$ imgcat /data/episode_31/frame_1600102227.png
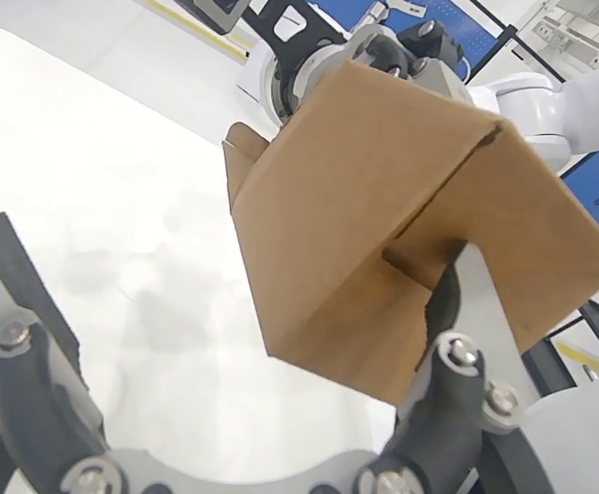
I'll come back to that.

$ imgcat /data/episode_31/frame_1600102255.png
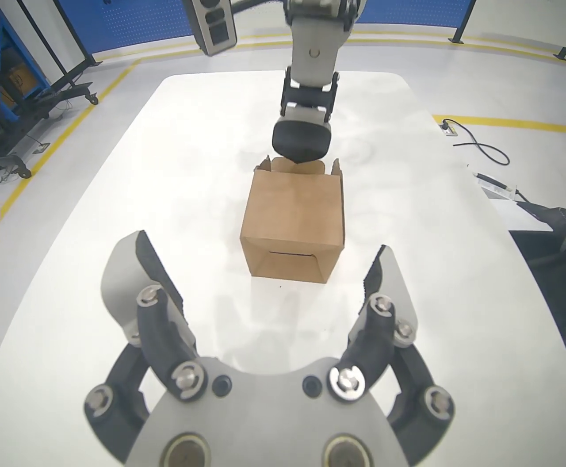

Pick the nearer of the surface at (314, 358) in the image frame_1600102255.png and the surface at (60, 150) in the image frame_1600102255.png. The surface at (314, 358) in the image frame_1600102255.png.
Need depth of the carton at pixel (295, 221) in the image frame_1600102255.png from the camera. The camera is 170 mm from the carton at pixel (295, 221) in the image frame_1600102255.png.
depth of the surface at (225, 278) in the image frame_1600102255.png Close to 229 mm.
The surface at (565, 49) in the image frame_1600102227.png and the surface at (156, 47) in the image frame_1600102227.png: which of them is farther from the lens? The surface at (565, 49) in the image frame_1600102227.png, by depth.
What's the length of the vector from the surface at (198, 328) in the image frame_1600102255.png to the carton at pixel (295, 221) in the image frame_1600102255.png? It's about 138 mm.
